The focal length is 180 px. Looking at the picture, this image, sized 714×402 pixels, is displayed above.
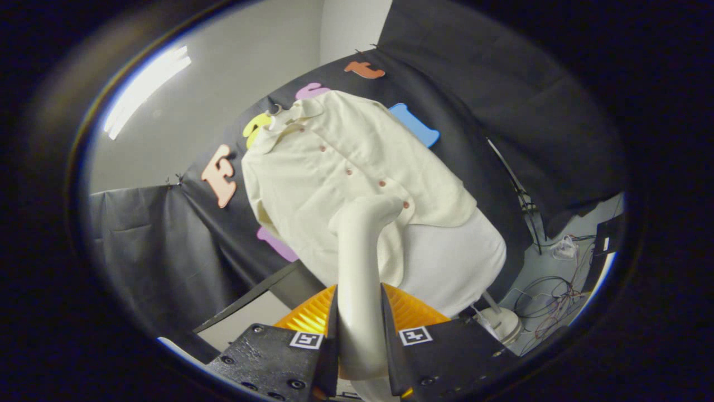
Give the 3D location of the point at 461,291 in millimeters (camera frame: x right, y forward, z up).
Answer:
(222, 323, -211)

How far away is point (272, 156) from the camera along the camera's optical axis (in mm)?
423

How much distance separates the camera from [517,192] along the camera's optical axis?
721 mm

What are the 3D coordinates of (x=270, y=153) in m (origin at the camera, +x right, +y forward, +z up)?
(-0.244, 0.425, 0.167)

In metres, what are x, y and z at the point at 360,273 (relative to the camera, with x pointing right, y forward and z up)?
(-0.001, 0.117, -0.051)

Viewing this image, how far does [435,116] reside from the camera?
741 mm

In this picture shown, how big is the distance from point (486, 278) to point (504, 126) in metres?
0.869

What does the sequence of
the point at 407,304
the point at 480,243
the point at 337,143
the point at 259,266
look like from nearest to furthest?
the point at 407,304 → the point at 480,243 → the point at 337,143 → the point at 259,266

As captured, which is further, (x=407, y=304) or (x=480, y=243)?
(x=480, y=243)

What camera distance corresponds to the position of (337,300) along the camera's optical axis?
0.361ft

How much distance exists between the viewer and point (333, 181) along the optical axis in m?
0.400

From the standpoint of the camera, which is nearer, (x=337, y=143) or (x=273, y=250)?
(x=337, y=143)

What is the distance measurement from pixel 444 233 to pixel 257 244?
0.781m

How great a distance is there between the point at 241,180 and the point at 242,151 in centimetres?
18.3

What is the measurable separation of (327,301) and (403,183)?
0.336m

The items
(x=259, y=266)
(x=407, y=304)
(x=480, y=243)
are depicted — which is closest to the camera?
(x=407, y=304)

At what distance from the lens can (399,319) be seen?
0.086 meters

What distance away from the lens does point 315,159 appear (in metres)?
0.413

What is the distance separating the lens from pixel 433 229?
14.30 inches

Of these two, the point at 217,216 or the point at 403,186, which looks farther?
the point at 217,216

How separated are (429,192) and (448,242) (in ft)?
0.425

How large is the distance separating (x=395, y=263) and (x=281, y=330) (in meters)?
0.315

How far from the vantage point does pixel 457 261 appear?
33.9 cm
